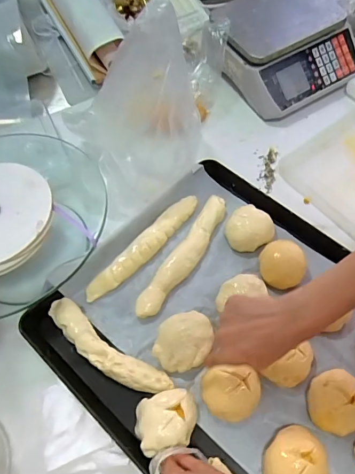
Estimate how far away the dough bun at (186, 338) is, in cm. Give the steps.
Opposite edges: (183, 312), (182, 372)
Actual size ~ 8.2 cm
Size in the image = sqrt((183 - 182)**2 + (372 - 312)**2) = 60 px
Focal length ~ 390 px
Depth = focal length * actual size / size in the image = 390 * 8.2 / 60 = 53.3 cm
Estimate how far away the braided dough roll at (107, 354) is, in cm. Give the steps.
Opposite edges: (50, 307), (159, 393)
Actual size ~ 18.8 cm
Size in the image = sqrt((159 - 50)**2 + (393 - 307)**2) = 139 px
Depth = focal length * actual size / size in the image = 390 * 18.8 / 139 = 52.7 cm
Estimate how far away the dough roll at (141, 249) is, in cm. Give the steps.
Opposite edges: (87, 302), (196, 198)
Actual size ~ 23.2 cm
Size in the image = sqrt((196 - 87)**2 + (302 - 198)**2) = 151 px
Depth = focal length * actual size / size in the image = 390 * 23.2 / 151 = 59.9 cm
